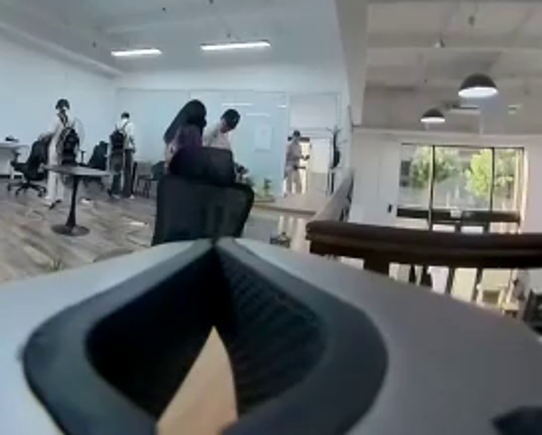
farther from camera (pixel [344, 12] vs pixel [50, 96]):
pixel [50, 96]
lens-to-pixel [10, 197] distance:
11.3 feet
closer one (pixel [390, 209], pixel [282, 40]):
pixel [282, 40]
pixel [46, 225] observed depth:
9.6 feet
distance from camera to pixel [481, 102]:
17.3 feet
